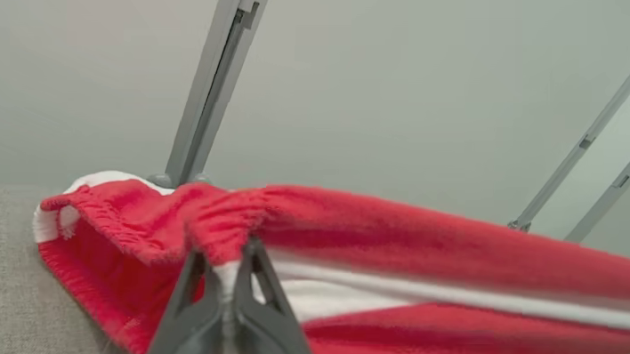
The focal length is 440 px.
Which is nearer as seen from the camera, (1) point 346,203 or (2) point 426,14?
(1) point 346,203

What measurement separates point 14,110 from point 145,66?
0.163 meters

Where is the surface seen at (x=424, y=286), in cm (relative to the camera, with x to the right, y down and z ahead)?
(3.1, 3.2, 13.4)

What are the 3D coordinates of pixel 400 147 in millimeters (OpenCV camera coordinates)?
(157, -56, 874)

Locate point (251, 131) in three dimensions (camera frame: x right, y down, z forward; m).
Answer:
(-0.099, -0.071, 0.681)

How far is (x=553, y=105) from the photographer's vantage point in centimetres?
104.7

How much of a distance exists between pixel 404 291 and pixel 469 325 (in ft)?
0.095

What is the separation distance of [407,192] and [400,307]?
2.786 feet

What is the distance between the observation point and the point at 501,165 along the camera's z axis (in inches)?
42.79

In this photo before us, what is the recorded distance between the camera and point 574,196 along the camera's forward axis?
121.1 centimetres

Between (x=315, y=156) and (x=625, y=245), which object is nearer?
(x=315, y=156)

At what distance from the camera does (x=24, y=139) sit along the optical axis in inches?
19.08

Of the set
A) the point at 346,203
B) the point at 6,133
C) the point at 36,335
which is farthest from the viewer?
the point at 6,133

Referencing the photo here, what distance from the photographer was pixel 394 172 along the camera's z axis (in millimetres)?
906

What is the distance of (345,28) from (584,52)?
60.2 centimetres

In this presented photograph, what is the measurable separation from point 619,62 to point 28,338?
1251mm

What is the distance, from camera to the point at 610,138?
1.159 m

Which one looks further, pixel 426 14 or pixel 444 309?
pixel 426 14

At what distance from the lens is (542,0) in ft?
2.770

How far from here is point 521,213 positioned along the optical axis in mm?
1274

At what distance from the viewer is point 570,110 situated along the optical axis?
1.099 m

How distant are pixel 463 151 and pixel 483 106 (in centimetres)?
10.2

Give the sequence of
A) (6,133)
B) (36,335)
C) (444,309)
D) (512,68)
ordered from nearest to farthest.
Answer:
(444,309), (36,335), (6,133), (512,68)
